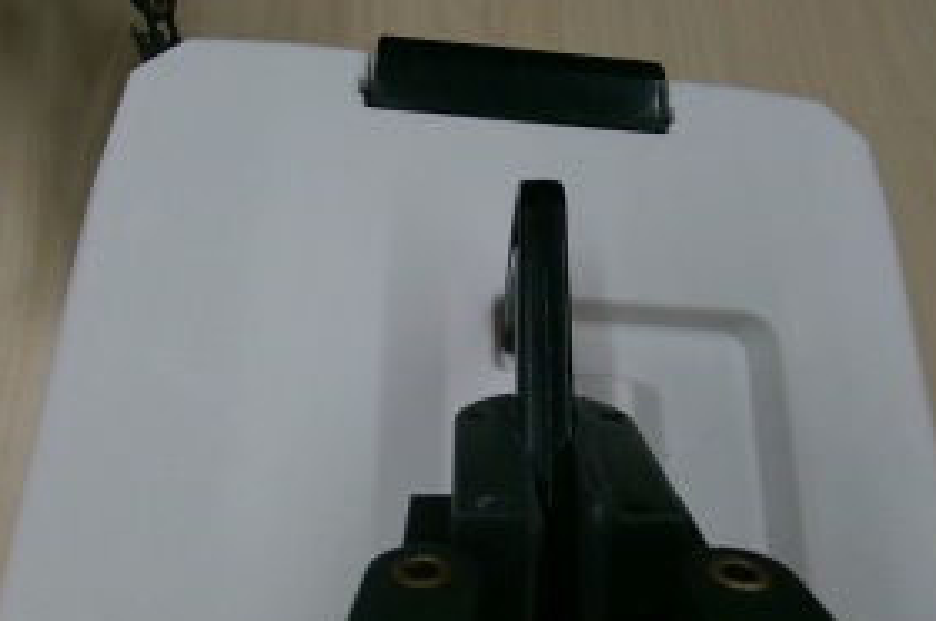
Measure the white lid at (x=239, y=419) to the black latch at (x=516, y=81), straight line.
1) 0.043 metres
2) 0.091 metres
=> 2
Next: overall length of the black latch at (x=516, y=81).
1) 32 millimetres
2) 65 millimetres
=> 2
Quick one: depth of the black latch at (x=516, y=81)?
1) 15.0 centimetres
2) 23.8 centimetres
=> 1
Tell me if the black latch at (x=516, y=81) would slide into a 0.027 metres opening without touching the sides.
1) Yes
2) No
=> 1
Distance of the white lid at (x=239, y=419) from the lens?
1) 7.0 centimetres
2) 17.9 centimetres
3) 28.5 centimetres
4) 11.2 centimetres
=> 4
